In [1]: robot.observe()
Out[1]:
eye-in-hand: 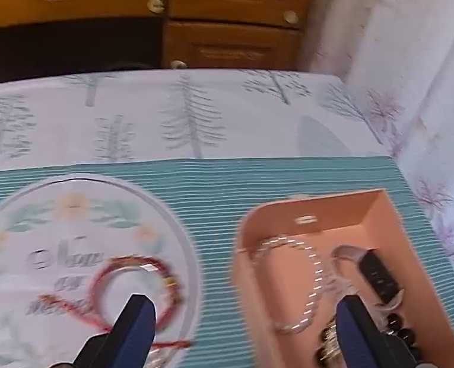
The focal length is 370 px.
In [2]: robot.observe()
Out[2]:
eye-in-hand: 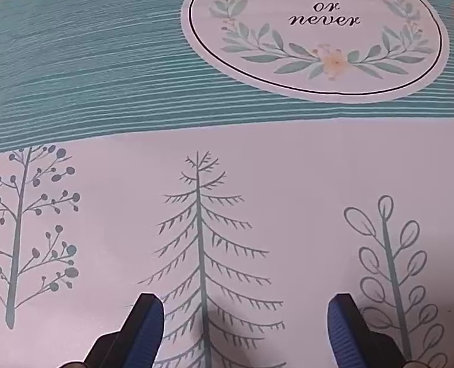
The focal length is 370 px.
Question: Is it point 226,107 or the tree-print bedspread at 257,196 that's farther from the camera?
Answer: point 226,107

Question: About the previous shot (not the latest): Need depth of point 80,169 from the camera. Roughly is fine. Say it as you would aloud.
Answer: thirty-two centimetres

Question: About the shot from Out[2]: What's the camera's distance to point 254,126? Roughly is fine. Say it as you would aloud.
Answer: nineteen centimetres

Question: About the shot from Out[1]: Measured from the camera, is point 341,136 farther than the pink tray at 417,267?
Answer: yes

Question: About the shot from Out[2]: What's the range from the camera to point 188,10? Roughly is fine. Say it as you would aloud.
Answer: twenty-six centimetres

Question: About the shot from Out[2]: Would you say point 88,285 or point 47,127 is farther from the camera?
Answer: point 47,127

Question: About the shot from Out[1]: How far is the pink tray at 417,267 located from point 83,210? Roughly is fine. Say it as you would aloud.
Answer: twenty-seven centimetres

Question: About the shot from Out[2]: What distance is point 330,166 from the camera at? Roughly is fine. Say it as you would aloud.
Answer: eighteen centimetres

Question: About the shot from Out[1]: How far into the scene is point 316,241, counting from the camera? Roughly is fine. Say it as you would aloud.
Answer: twenty-nine centimetres

